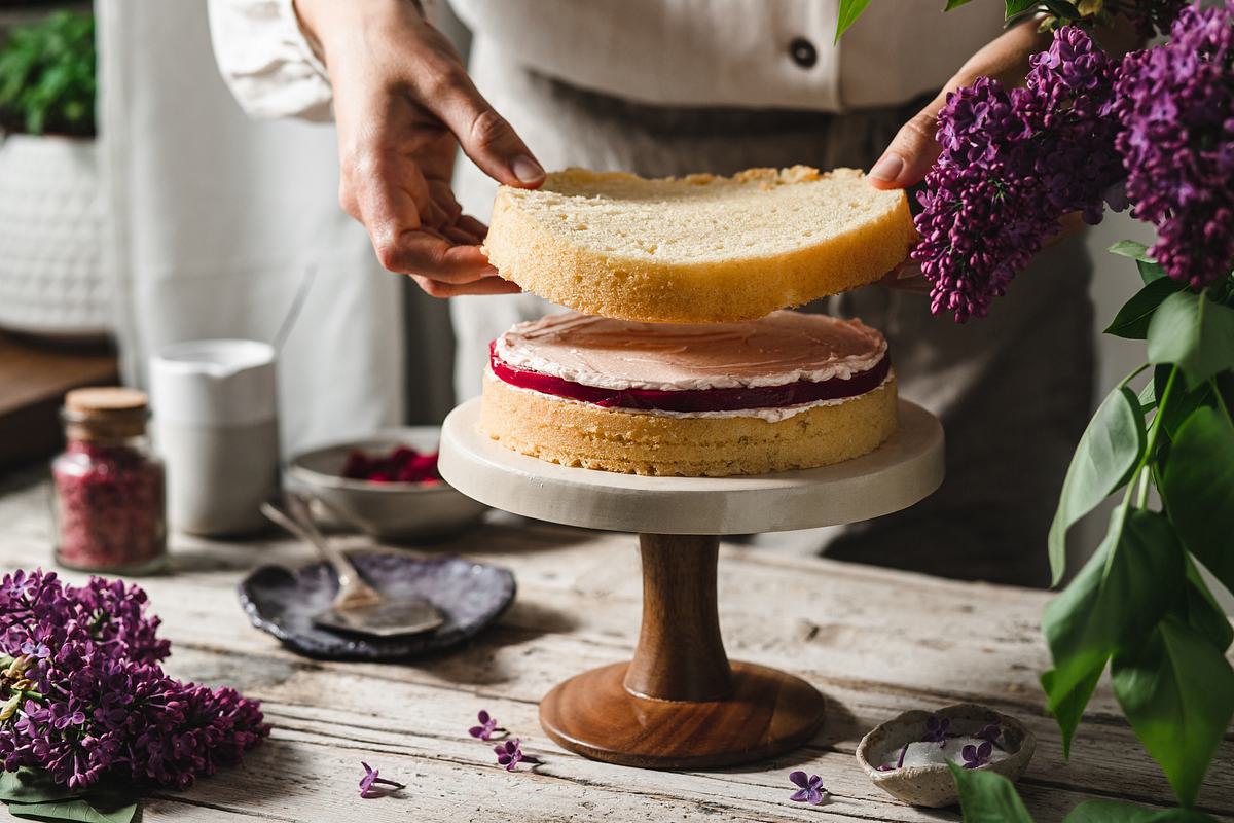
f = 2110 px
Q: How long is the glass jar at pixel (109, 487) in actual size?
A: Approximately 10.0 centimeters.
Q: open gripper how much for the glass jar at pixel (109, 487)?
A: Approximately 6.0 centimeters.
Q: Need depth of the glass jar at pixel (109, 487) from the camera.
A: Approximately 115.0 centimeters.
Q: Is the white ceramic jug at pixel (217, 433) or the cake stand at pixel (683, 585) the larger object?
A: The cake stand.
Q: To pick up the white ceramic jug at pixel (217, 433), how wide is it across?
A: Approximately 7.1 centimeters.
